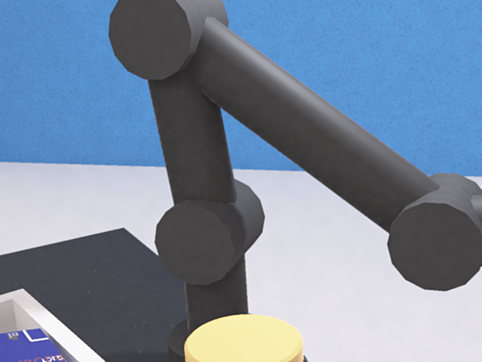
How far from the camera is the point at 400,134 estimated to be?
361.8cm

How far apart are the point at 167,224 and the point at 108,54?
132.72 inches

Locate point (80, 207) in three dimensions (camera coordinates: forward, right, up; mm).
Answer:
(3491, -704, -114)

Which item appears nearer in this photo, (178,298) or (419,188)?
(419,188)

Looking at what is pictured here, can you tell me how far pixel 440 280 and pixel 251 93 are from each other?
21.4 cm

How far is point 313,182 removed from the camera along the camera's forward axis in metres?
3.627

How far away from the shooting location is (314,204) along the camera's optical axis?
3.331 m

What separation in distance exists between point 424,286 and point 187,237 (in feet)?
0.670

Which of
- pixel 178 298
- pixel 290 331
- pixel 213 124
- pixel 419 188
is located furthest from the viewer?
pixel 178 298

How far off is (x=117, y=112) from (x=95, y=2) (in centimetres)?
55.1

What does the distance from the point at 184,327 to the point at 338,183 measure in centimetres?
22.8

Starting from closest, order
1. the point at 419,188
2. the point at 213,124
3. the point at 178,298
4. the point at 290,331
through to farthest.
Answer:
1. the point at 290,331
2. the point at 419,188
3. the point at 213,124
4. the point at 178,298

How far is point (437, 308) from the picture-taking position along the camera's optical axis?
7.735 feet

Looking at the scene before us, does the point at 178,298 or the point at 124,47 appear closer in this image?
the point at 124,47

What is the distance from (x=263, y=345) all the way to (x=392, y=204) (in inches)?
7.68

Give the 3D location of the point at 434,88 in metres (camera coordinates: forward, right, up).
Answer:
(3.511, 0.854, 0.408)

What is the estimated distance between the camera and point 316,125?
0.646 metres

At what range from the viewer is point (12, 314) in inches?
25.88

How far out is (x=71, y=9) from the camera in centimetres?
393.5

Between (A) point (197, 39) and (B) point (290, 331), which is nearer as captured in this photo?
(B) point (290, 331)

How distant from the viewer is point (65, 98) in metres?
4.093

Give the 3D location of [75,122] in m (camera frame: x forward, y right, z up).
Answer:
(4.117, -0.857, 0.303)

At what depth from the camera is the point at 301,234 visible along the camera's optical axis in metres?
3.003
